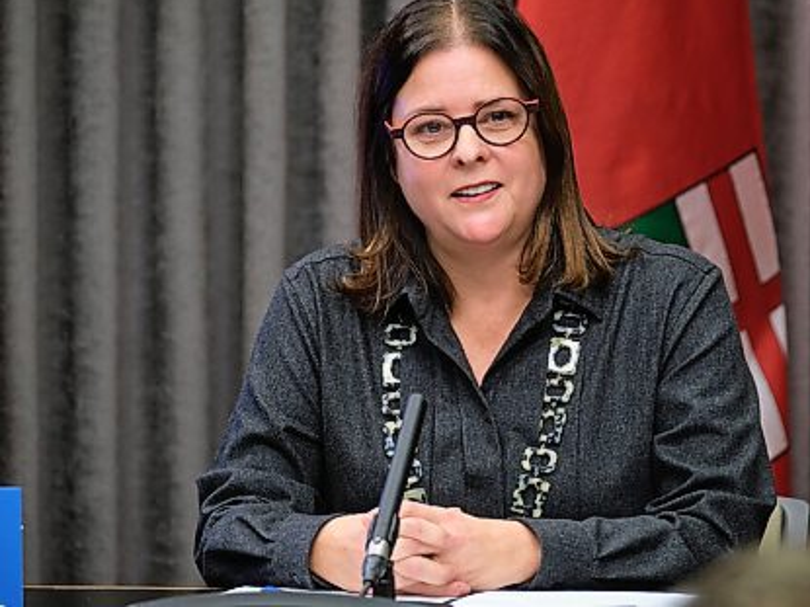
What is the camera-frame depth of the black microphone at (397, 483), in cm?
424.6
